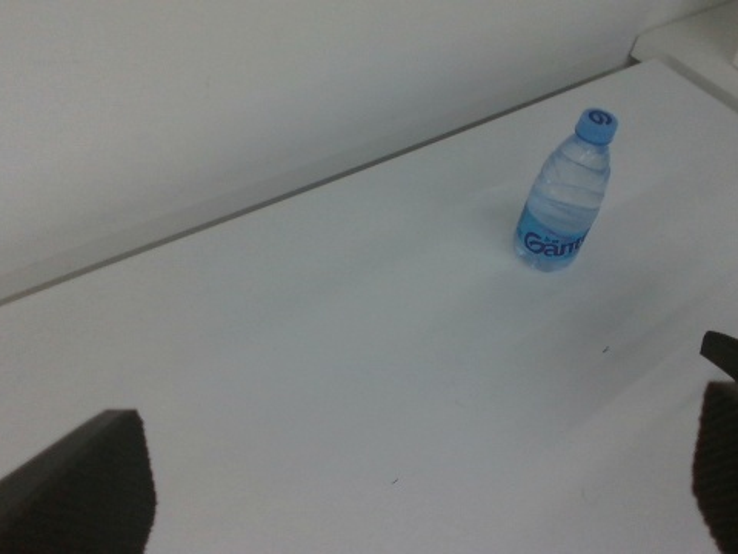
For this image, determine the depth of the point at column 680, row 220. -> approximately 28.8 inches
How far would I have to move to get from the point at column 414, row 382 to the point at column 380, row 126 in a straight line? -> approximately 13.3 inches
Which one is less deep in the scene, the point at column 114, row 310 or the point at column 380, row 126? -> the point at column 114, row 310
The point at column 414, row 382 is how far from the camera? -> approximately 22.7 inches
Tell me the distance from the viewpoint to the point at column 546, row 419. -> approximately 22.2 inches
Depth check: which is nearer the camera, the point at column 331, row 188 or the point at column 591, row 522? -> the point at column 591, row 522
